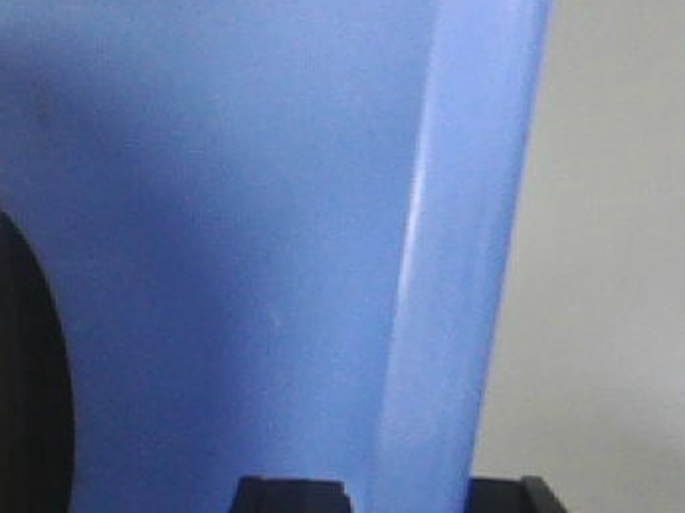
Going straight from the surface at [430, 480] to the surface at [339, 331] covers 2.3 inches.
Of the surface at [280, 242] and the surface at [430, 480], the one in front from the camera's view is the surface at [430, 480].
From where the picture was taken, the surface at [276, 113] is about 6.2 inches away.
